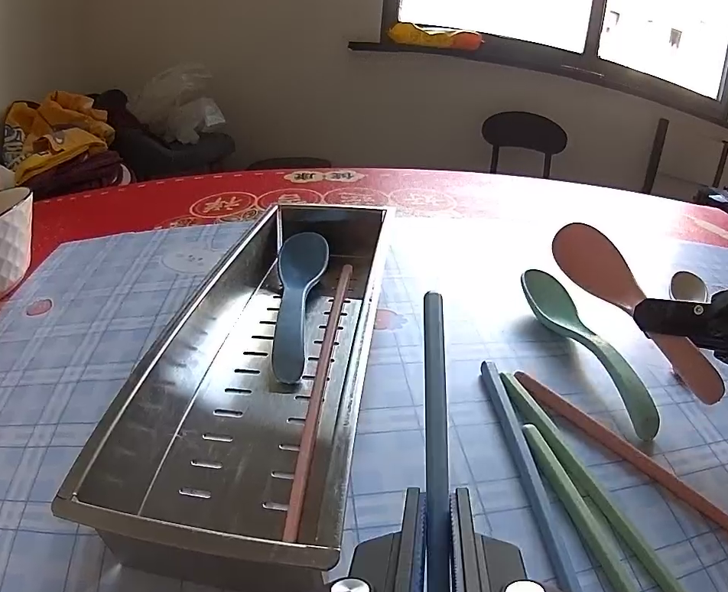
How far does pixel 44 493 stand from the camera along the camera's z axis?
0.164 meters

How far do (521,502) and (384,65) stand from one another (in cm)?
125.6

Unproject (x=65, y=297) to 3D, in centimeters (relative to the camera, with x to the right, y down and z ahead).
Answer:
(-23.7, -1.0, 31.9)

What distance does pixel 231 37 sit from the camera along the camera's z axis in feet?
3.646

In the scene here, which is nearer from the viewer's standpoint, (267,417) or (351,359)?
(351,359)

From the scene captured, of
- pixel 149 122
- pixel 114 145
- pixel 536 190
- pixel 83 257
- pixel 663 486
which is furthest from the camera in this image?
pixel 149 122

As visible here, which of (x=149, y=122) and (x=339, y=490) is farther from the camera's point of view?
(x=149, y=122)

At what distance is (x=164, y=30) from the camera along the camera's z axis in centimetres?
106.9

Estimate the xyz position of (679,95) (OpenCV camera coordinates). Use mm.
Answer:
(1114, -818, 1359)

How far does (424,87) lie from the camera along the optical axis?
123.2 cm

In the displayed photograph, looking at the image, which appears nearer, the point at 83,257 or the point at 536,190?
the point at 83,257

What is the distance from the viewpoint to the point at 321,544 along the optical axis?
113 millimetres

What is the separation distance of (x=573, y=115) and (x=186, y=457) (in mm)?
1460

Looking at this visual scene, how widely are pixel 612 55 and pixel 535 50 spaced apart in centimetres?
31.1

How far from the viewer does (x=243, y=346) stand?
0.261 meters

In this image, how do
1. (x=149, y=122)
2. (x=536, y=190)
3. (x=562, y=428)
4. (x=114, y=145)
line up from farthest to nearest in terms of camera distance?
(x=149, y=122) → (x=114, y=145) → (x=536, y=190) → (x=562, y=428)

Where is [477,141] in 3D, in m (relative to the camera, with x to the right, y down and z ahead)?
(0.317, -0.466, 1.313)

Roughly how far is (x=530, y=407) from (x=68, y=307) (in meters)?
0.322

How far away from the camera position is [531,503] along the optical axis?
168 mm

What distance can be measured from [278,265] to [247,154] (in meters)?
1.052

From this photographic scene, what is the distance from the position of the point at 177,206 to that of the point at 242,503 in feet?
1.342

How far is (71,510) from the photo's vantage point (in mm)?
116

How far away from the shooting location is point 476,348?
0.265 m
